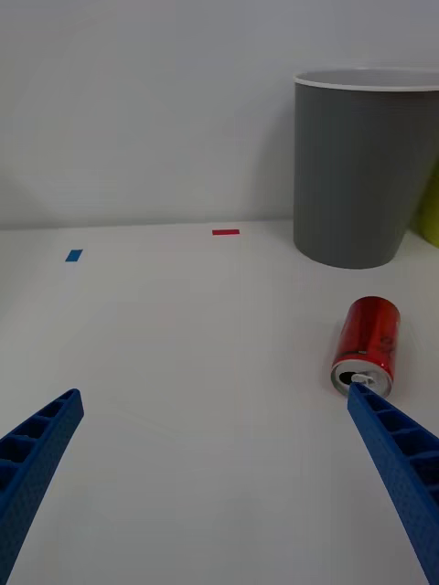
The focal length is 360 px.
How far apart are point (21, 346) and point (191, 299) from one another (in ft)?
0.66

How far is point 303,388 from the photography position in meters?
0.34

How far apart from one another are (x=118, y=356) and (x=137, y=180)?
33.7cm

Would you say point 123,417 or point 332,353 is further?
point 332,353

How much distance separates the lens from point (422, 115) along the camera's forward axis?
36.9 cm

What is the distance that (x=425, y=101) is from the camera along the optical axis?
1.176 feet

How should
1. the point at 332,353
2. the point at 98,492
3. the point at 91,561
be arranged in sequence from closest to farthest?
the point at 91,561
the point at 98,492
the point at 332,353

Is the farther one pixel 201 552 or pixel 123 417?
pixel 123 417

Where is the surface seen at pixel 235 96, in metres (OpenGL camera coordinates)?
(0.026, 0.292, -0.526)

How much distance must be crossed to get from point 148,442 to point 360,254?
36.4 cm

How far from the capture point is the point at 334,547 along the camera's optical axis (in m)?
0.23

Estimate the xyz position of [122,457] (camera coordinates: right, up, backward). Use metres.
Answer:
(-0.078, -0.132, -0.288)

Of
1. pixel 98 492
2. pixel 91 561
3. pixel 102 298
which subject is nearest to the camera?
pixel 91 561

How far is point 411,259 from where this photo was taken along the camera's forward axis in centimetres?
52.3

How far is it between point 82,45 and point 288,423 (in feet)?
1.77

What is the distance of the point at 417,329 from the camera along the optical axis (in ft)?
1.32

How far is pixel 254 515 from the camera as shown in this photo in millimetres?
251

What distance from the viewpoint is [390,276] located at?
48.8 centimetres

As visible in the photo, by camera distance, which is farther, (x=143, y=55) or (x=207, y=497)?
(x=143, y=55)

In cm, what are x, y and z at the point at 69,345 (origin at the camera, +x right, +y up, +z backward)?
(-16.3, -5.7, -39.3)

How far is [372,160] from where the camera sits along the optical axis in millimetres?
407

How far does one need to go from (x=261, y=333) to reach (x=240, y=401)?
9.6cm

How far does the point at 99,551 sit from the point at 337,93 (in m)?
0.46
